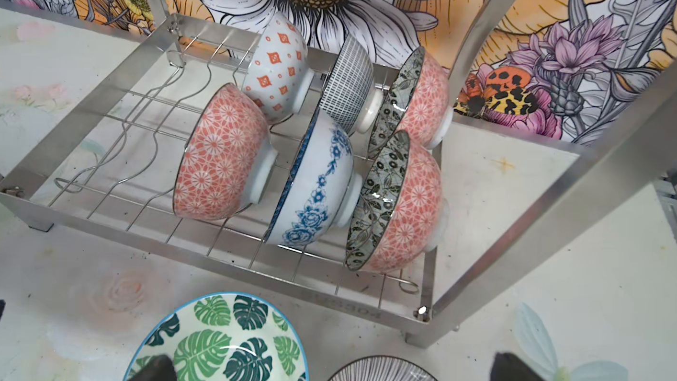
Q: Is a small leftward camera yaw a good way to centre the pink floral bowl seen at (221, 153)? Answer in JSON.
A: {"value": "yes"}
Q: Which way should the gripper drift, right or left, to steer clear of the pink floral bowl seen at (221, 153)? Answer in JSON.
A: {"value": "right"}
